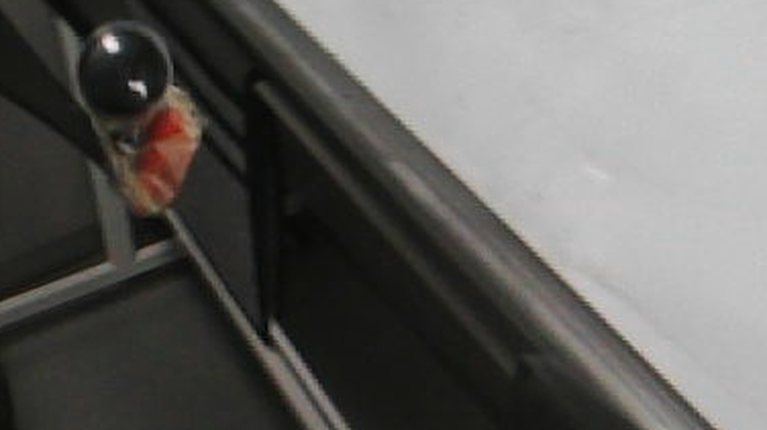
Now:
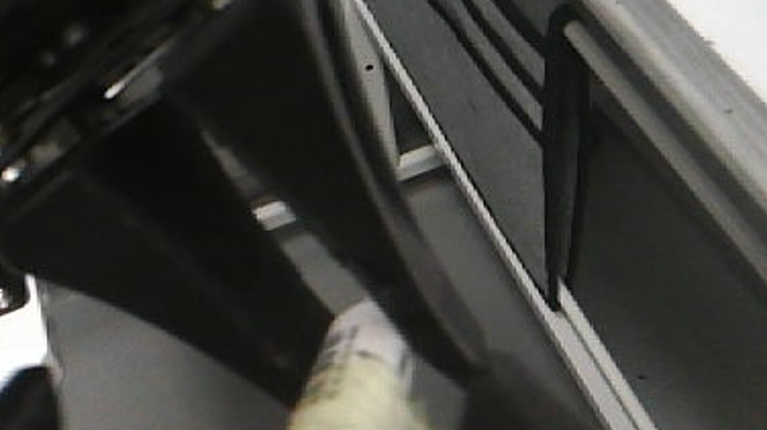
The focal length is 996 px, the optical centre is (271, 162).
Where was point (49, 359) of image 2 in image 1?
out of view
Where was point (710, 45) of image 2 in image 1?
[330, 55]
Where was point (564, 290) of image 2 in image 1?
[274, 323]
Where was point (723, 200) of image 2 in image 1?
[343, 161]
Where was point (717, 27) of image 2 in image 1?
[333, 43]
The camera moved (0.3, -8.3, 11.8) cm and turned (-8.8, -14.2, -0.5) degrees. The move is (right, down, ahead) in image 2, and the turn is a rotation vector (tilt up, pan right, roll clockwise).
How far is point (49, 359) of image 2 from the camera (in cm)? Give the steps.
Match in image 1: out of view, so can't triangulate
Depth by eye: about 42.8 cm
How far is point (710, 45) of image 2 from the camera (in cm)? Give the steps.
Match in image 1: (330, 55)
Lens distortion: small
With the camera's turn undone = (330, 55) rotated by (8.8, 14.2, 0.5) degrees = (595, -112)
Parallax in y = -112 - 45 = -157 px
Pixels from centre = -112 - 162 = -274 px
Depth = (focal length * move down - pixels from centre * move ahead) / parallax = (996 * (-8.3) - (-274) * 11.8) / (-157) = (-8266.8 - (-3233.2)) / (-157) = -5033.6 / (-157) = 32.1 cm
